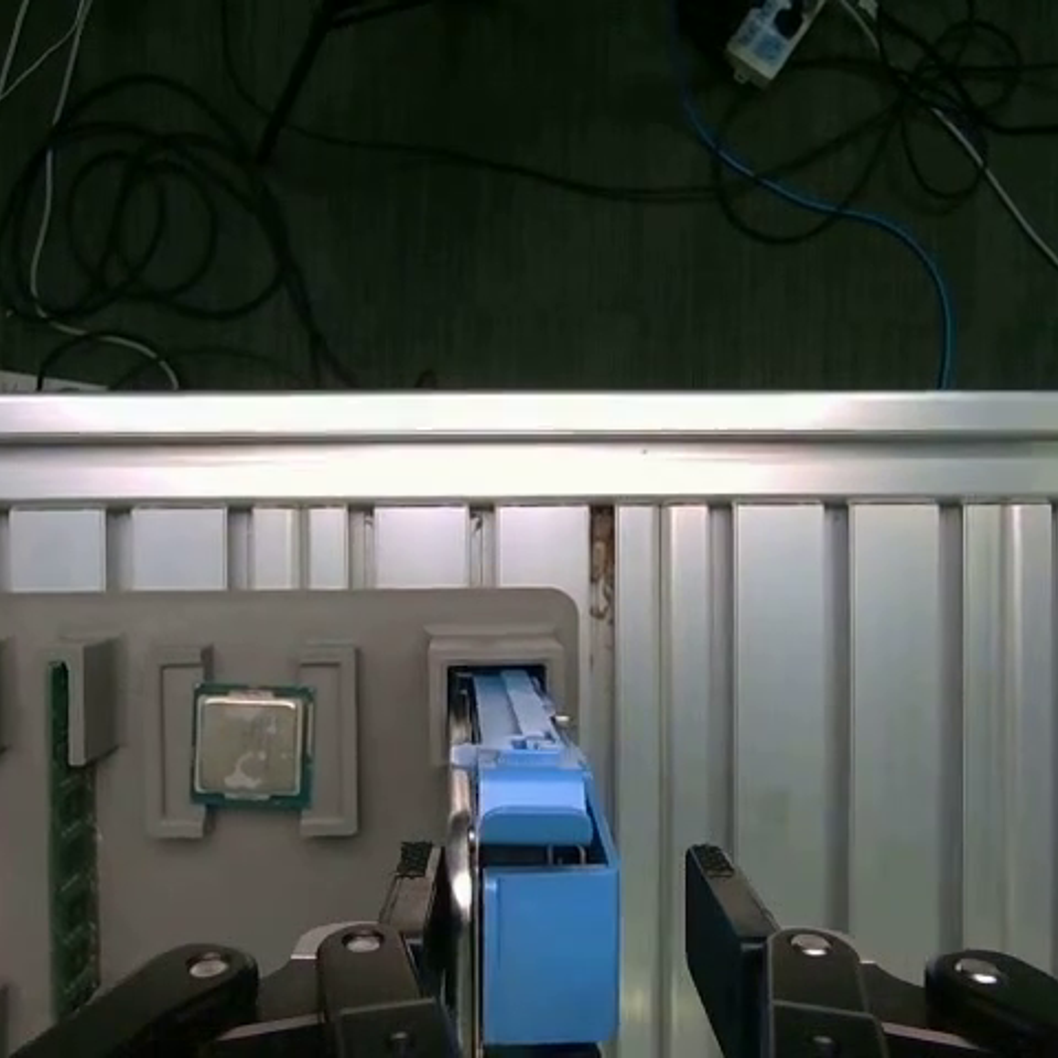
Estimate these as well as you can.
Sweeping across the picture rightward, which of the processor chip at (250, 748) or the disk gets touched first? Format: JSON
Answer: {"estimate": "the processor chip"}
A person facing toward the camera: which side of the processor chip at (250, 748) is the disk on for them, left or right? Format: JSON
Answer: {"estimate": "left"}
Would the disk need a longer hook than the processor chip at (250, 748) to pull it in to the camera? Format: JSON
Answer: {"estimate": "no"}
